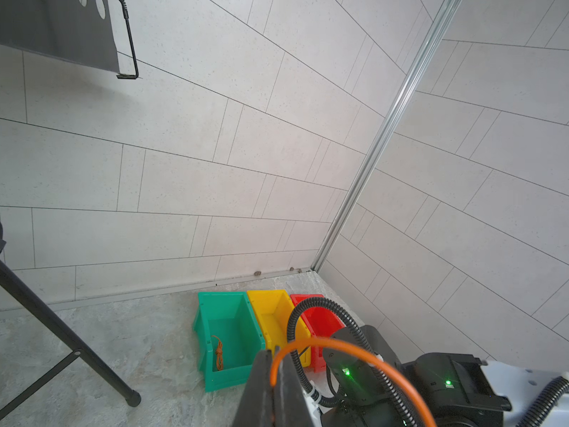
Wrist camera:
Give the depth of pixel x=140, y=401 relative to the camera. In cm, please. 37.1
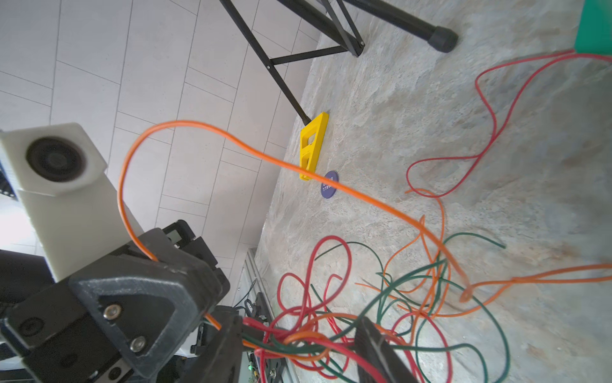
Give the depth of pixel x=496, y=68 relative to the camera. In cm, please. 19.6
